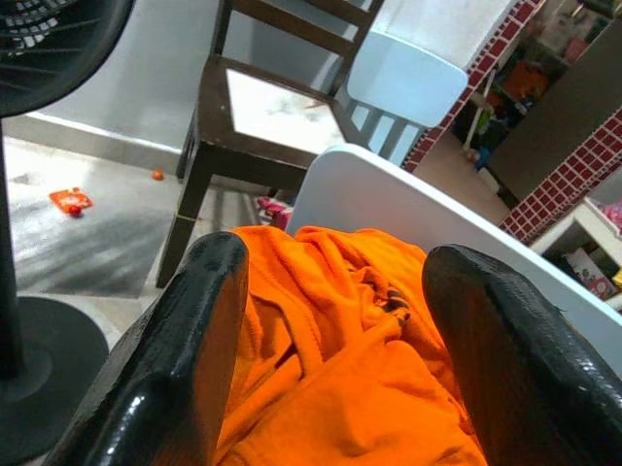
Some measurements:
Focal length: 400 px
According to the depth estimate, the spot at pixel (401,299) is 29 cm from the camera.
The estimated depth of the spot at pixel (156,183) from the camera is 117 cm.
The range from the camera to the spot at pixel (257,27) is 98 cm.
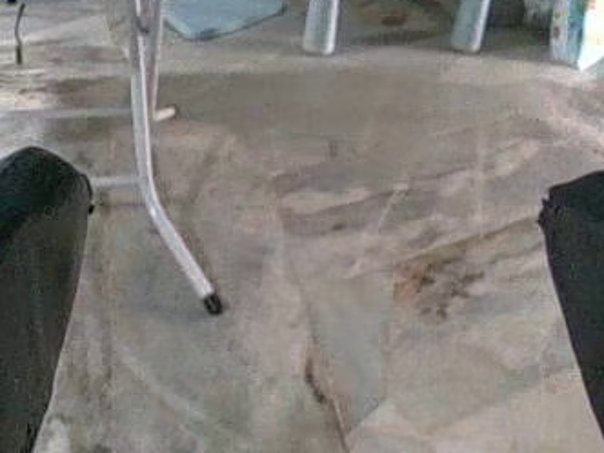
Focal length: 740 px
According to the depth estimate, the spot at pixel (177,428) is 102 cm from the camera.
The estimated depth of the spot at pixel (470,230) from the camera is 142 cm.
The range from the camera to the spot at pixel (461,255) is 137 cm.
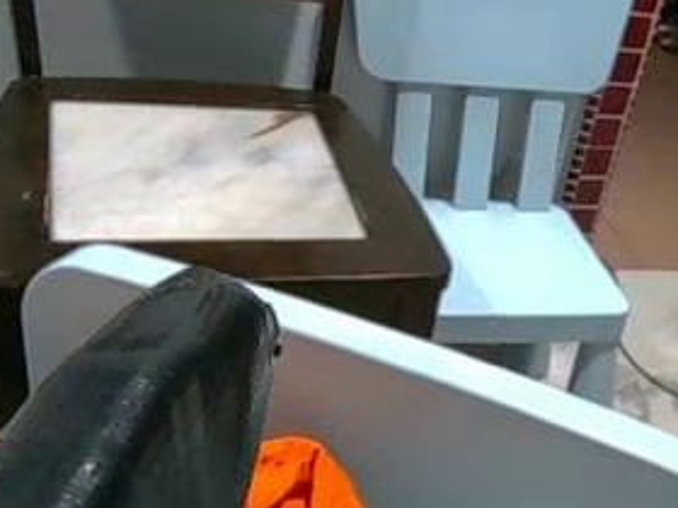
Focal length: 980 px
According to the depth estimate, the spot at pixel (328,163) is 105 cm from the camera.
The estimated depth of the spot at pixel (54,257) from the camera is 86 cm.
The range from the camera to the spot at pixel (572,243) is 126 cm.
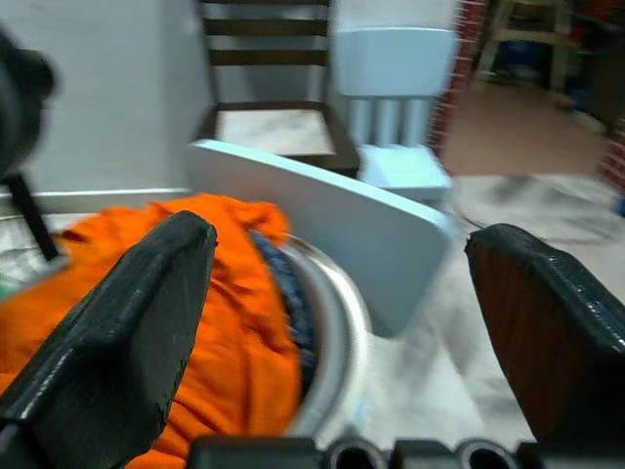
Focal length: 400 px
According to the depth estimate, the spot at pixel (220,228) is 44 cm from the camera.
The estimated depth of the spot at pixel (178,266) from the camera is 8 cm.
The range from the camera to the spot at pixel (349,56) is 117 cm.
